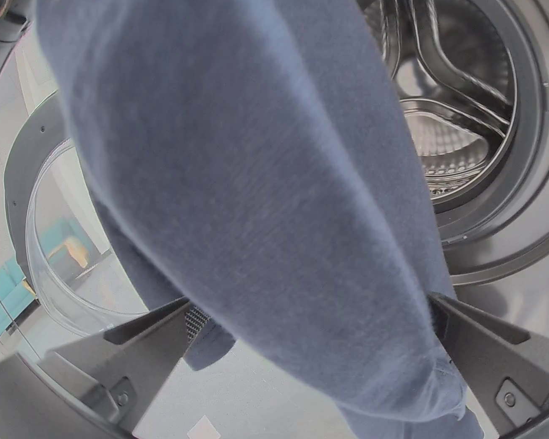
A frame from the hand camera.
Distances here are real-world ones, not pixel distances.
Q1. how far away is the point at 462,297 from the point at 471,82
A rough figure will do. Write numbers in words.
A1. thirty-seven centimetres

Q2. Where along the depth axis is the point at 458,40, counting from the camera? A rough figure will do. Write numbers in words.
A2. twenty-one centimetres

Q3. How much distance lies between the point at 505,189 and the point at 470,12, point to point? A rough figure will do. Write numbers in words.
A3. thirty-six centimetres

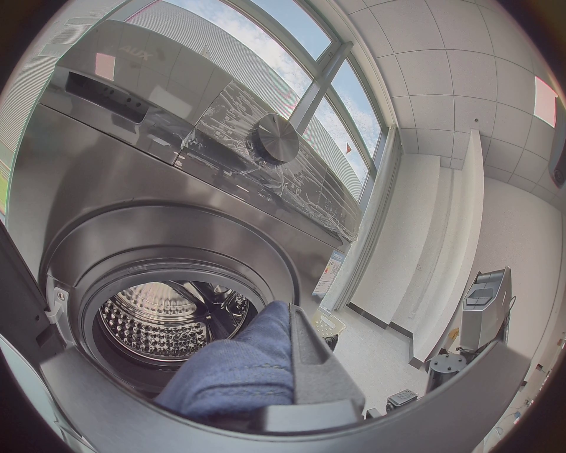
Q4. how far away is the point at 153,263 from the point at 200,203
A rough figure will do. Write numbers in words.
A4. eight centimetres

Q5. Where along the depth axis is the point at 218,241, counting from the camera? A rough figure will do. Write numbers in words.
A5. seventeen centimetres

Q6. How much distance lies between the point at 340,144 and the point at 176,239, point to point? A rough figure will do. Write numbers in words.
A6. one hundred sixty-six centimetres

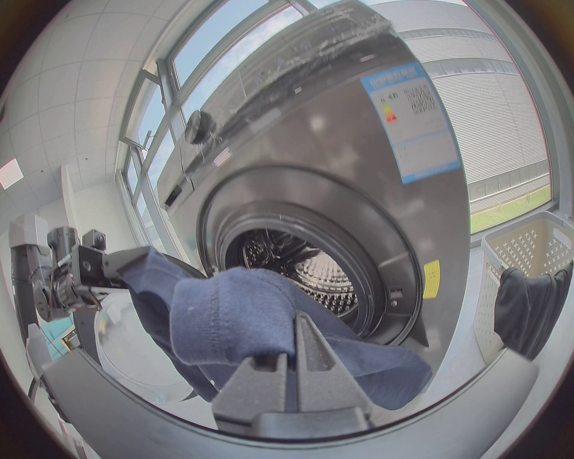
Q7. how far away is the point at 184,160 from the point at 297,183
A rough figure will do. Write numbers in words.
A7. twenty-three centimetres

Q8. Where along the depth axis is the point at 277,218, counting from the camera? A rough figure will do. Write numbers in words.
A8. twenty-one centimetres

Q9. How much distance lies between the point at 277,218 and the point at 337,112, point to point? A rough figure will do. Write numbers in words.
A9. fifteen centimetres

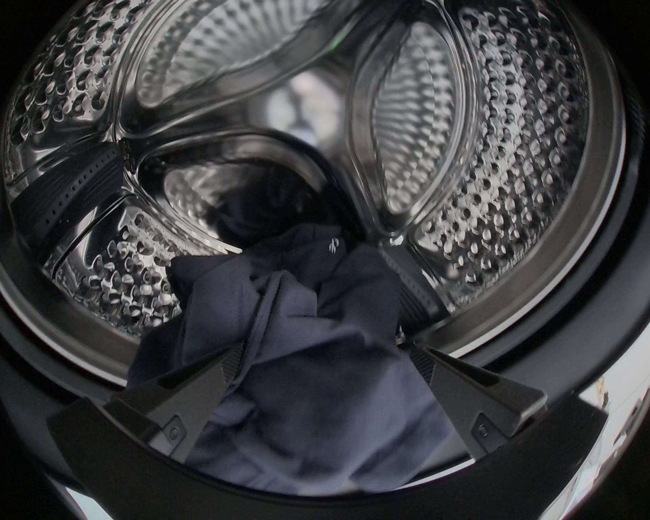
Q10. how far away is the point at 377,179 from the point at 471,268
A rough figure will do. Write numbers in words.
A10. eighteen centimetres

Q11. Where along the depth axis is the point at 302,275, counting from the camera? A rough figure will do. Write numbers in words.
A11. eighteen centimetres

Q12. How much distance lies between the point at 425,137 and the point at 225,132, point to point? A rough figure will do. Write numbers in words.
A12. twenty-seven centimetres

